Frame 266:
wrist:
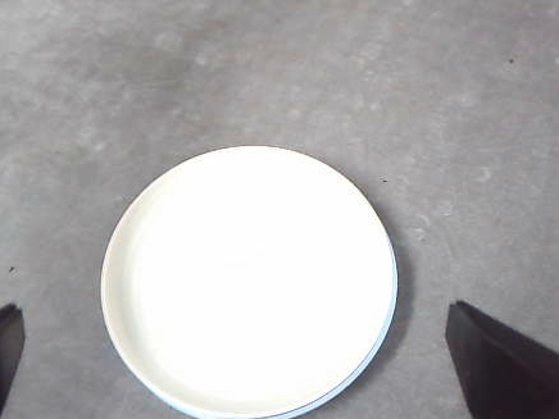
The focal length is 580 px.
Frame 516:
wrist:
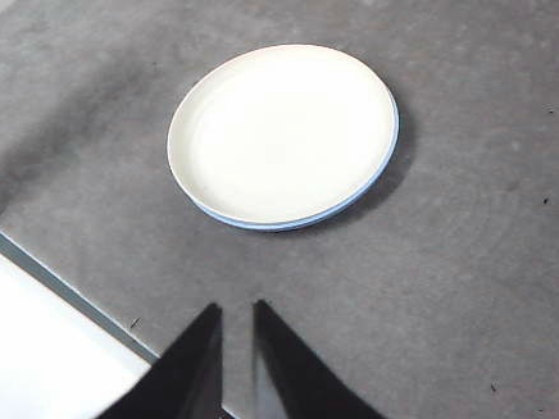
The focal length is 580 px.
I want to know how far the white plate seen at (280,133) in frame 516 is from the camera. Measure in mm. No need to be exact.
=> roughly 529mm
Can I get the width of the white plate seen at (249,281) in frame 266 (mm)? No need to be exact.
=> roughly 202mm
